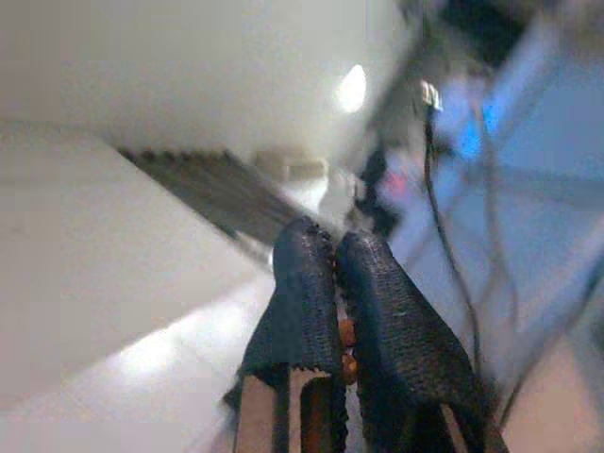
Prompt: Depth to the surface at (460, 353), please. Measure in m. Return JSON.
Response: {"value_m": 0.063}

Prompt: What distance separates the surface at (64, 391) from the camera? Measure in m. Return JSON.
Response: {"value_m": 0.791}

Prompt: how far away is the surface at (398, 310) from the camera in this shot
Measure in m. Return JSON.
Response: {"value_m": 0.066}

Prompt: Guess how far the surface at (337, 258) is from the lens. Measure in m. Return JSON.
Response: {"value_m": 0.091}

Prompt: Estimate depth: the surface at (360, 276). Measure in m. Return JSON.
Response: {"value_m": 0.077}

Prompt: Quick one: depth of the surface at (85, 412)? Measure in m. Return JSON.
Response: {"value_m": 0.776}

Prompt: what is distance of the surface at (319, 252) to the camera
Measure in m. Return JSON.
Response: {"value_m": 0.081}

